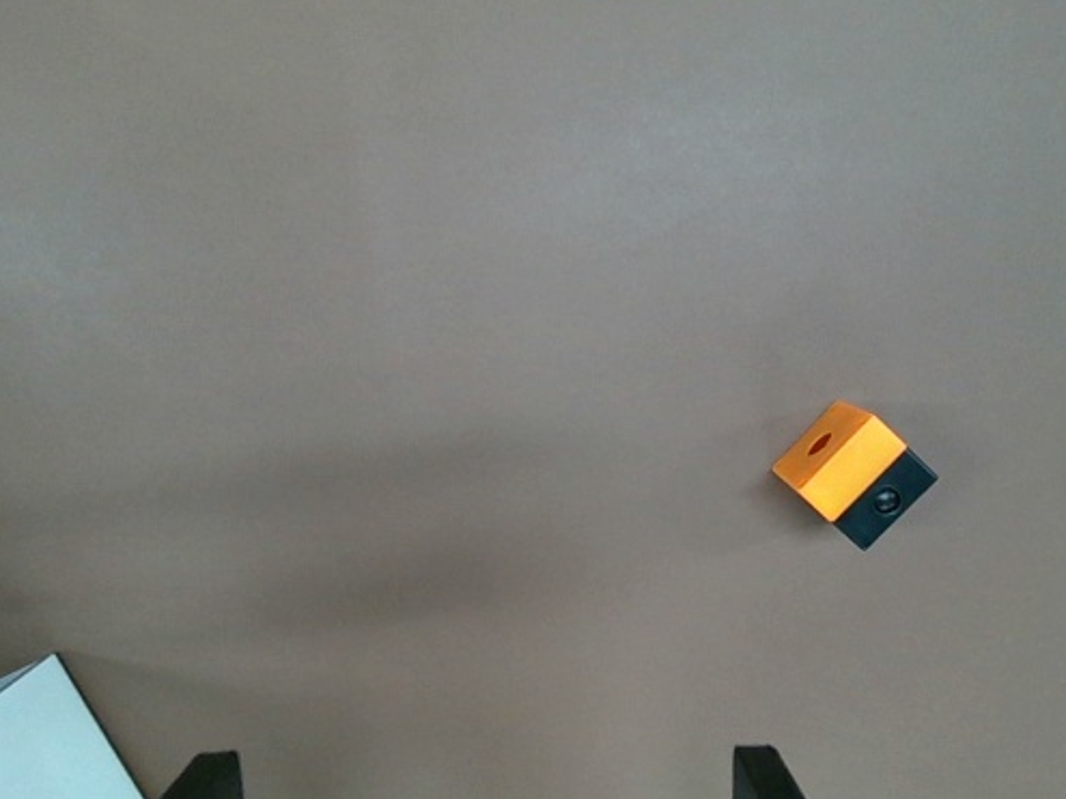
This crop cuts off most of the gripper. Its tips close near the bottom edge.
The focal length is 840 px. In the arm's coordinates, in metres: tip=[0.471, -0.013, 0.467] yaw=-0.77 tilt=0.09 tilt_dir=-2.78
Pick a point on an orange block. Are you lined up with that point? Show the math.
Orange block: at (843, 455)
Going straight down, the gripper lands at: (545, 418)
Error right in the image ≈ 0.198 m
Error up in the image ≈ -0.016 m
Image right, in the arm's axes = (cos(yaw), sin(yaw)) = (cos(-0.77), sin(-0.77)) = (0.718, -0.696)
Image up, in the arm's axes = (-sin(yaw), cos(yaw)) = (0.696, 0.718)
Move = error right · image right + error up · image up = 0.198 · (0.718, -0.696) + (-0.016) · (0.696, 0.718) = (0.131, -0.149) m
Target = tip + move = (0.471, -0.013) + (0.131, -0.149) = (0.602, -0.162) m
Distance to move = √(0.131² + (-0.149)²) = 0.198 m
Lined up (within 0.02 m)? 0.198 ≥ 0.02, so no
